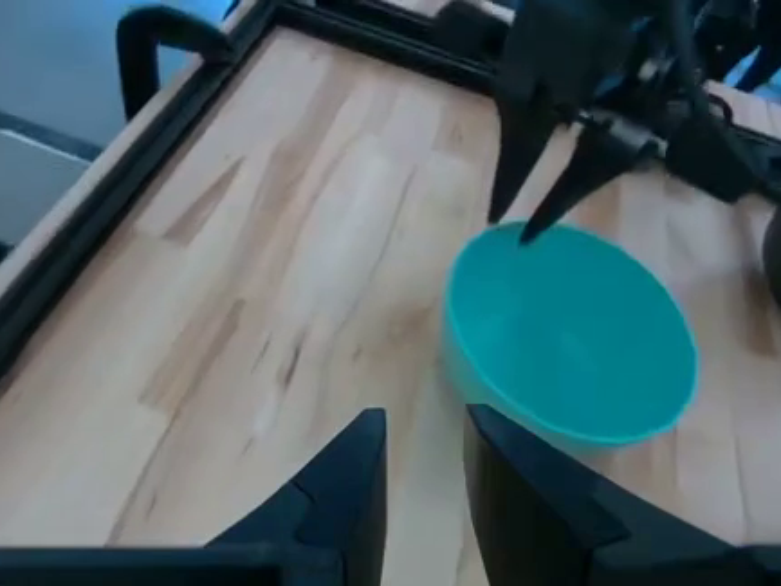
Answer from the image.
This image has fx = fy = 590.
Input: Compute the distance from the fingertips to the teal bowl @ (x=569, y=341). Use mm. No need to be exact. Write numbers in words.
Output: three hundred eleven millimetres
